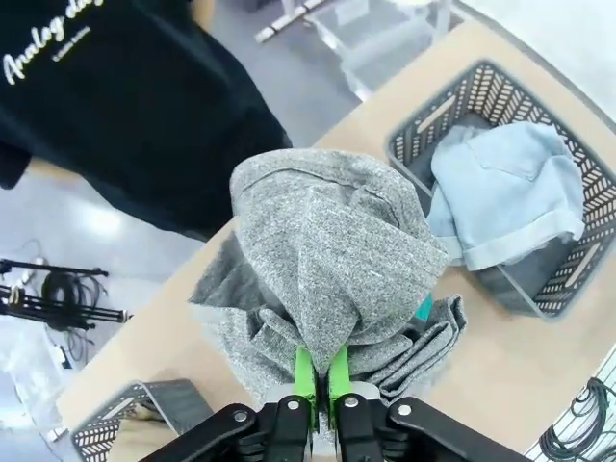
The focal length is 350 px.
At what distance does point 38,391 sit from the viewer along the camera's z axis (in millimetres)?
1501

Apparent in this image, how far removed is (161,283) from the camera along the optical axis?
4.904 ft

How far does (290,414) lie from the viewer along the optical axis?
0.281 ft

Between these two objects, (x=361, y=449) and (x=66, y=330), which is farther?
(x=66, y=330)

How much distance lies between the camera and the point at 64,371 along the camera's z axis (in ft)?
4.633

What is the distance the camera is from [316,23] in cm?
157.5

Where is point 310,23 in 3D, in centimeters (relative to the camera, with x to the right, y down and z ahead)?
(1.6, -114.6, 167.0)

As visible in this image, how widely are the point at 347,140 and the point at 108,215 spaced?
1589 mm

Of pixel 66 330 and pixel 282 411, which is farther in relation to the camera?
pixel 66 330

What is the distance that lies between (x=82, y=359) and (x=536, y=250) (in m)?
1.986

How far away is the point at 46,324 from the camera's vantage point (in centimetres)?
159.0

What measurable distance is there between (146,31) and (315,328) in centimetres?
36.9

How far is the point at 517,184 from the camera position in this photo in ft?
1.093

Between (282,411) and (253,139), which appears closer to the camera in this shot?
(282,411)

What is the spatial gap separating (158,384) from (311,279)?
411 mm

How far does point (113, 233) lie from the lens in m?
1.624

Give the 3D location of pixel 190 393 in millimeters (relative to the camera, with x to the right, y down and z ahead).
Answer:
(-178, 241, 472)
